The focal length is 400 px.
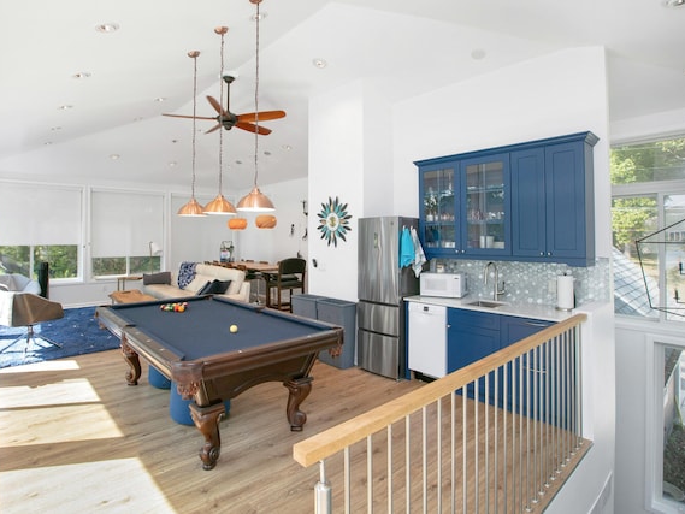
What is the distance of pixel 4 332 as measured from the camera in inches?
245

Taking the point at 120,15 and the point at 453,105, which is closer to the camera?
the point at 120,15

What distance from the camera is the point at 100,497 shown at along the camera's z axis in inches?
90.9

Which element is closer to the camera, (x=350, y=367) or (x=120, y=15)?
(x=120, y=15)

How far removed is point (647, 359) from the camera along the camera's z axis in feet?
13.8

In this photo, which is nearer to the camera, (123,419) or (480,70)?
(123,419)

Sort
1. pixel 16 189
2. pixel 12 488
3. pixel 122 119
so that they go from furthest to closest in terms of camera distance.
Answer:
pixel 16 189, pixel 122 119, pixel 12 488

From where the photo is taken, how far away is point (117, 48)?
321 centimetres

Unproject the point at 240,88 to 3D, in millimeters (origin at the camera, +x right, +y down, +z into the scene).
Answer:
(-1447, -2379, 5594)

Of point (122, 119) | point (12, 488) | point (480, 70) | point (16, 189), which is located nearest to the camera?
point (12, 488)

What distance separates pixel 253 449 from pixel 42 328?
5621 millimetres

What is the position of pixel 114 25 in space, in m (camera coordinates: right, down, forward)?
(-1.63, -1.65, 2.81)

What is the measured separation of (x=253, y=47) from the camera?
426 centimetres

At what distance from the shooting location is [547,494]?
7.91 feet

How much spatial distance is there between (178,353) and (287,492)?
1097mm

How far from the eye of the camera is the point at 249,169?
9.13 meters

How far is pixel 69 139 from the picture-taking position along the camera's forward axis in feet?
21.8

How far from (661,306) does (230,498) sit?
15.4 feet

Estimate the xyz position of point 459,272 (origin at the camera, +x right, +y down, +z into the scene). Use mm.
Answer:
(1341, 181, 4598)

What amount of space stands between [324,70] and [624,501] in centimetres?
576

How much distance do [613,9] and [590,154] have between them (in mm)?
1197

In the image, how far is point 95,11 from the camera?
2554mm

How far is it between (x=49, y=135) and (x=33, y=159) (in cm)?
195
